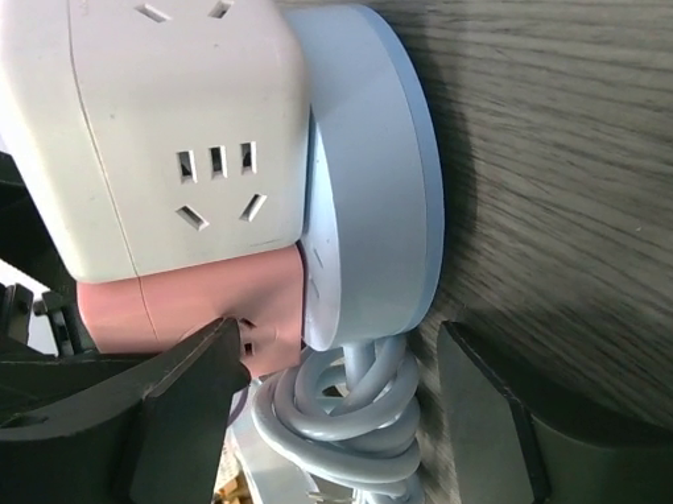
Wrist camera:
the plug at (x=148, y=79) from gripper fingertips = 84 mm
